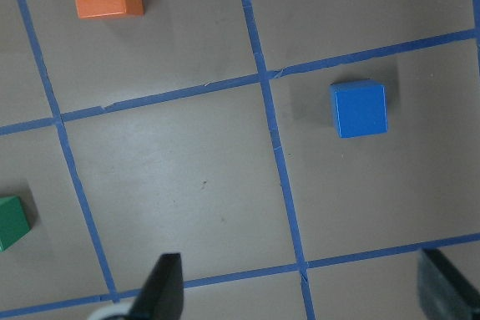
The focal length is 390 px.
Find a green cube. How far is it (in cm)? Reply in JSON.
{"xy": [13, 223], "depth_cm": 45.9}
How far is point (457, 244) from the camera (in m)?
0.465
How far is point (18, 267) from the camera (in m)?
0.496
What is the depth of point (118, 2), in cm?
37.4
